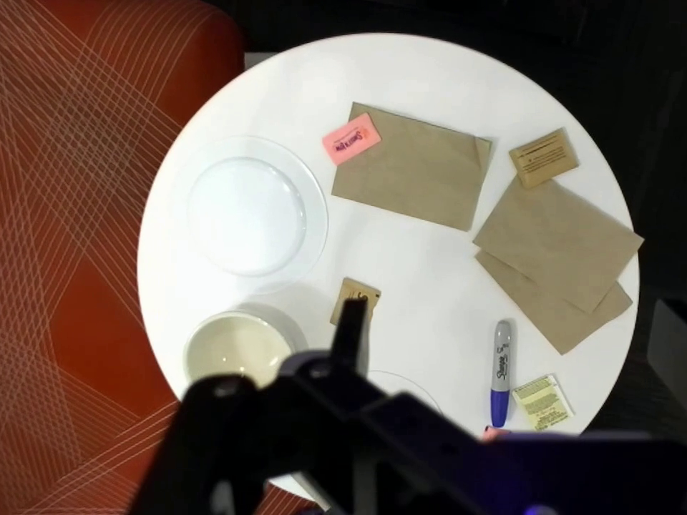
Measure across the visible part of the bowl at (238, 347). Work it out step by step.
Real size ≈ 11.9 cm
Edges: (186, 346), (291, 351)
Size in the image = √((291 − 186)² + (351 − 346)²) = 105 px
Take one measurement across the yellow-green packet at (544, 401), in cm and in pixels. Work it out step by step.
Real size ≈ 5.4 cm
Edges: (523, 412), (563, 393)
Size in the image = √((563 − 523)² + (412 − 393)²) = 44 px
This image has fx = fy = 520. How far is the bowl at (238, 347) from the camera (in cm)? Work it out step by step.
Depth = focal length × real size ÷ size in the image = 520 × 11.9 ÷ 105 = 58.9 cm
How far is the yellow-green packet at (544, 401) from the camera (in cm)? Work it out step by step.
Depth = focal length × real size ÷ size in the image = 520 × 5.4 ÷ 44 = 63.8 cm
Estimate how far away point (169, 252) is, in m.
0.62
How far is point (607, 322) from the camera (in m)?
0.63
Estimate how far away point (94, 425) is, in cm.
96.1
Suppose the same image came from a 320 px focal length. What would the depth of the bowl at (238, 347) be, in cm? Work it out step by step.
Depth = focal length × real size ÷ size in the image = 320 × 11.9 ÷ 105 = 36.3 cm
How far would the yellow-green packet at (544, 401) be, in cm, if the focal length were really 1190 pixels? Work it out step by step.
Depth = focal length × real size ÷ size in the image = 1190 × 5.4 ÷ 44 = 146.0 cm
